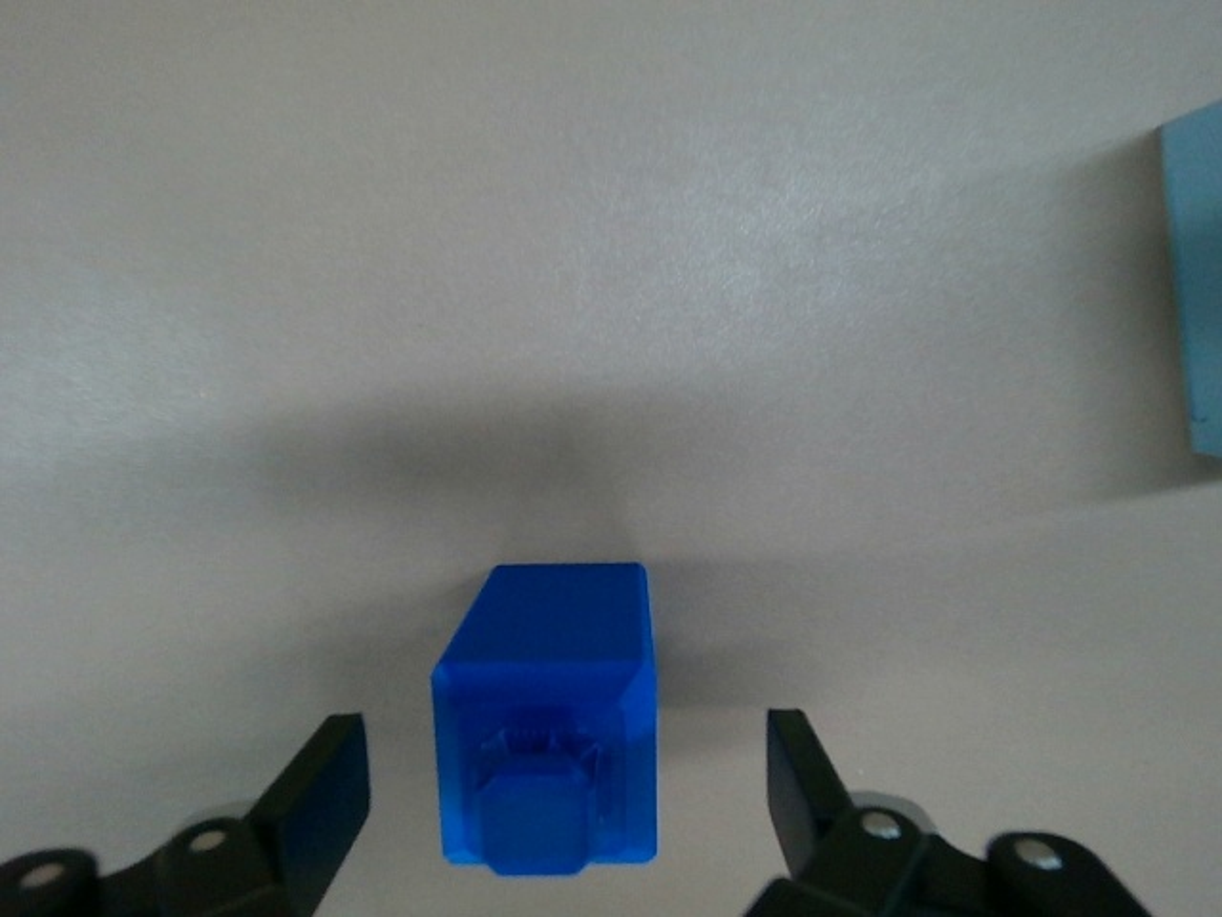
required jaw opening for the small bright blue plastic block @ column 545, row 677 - 44 millimetres.
